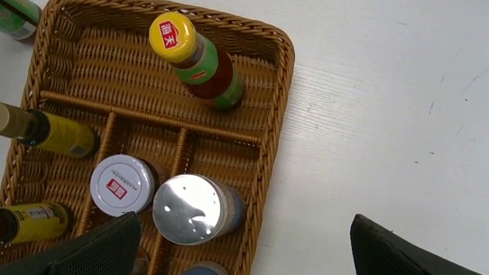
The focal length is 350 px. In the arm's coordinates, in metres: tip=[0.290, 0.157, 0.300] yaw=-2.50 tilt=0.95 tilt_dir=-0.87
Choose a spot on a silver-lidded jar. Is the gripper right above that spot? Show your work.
Silver-lidded jar: at (198, 209)
Going straight down, the gripper lands at: (271, 208)
Gap right in the image ≈ -0.052 m
Gap up in the image ≈ 0.001 m
Image right, in the arm's axes = (cos(yaw), sin(yaw)) = (cos(-2.50), sin(-2.50)) = (-0.801, -0.598)
Image up, in the arm's axes = (-sin(yaw), cos(yaw)) = (0.598, -0.801)
Move = gap right · image right + gap up · image up = -0.052 · (-0.801, -0.598) + 0.001 · (0.598, -0.801) = (0.042, 0.030) m
New position = tip + move = (0.290, 0.157) + (0.042, 0.030) = (0.332, 0.187) m
Distance to move = √(0.042² + 0.030²) = 0.052 m
Lined up (within 0.02 m)? 0.052 ≥ 0.02, so no
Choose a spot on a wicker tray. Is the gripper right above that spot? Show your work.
Wicker tray: at (97, 76)
Going straight down, the gripper lands at: (271, 208)
Gap right in the image ≈ -0.223 m
Gap up in the image ≈ 0.166 m
Image right, in the arm's axes = (cos(yaw), sin(yaw)) = (cos(-2.50), sin(-2.50)) = (-0.801, -0.598)
Image up, in the arm's axes = (-sin(yaw), cos(yaw)) = (0.598, -0.801)
Move = gap right · image right + gap up · image up = -0.223 · (-0.801, -0.598) + 0.166 · (0.598, -0.801) = (0.278, 0.000) m
New position = tip + move = (0.290, 0.157) + (0.278, 0.000) = (0.568, 0.157) m
Distance to move = √(0.278² + 0.000²) = 0.278 m
Lined up (within 0.02 m)? 0.278 ≥ 0.02, so no
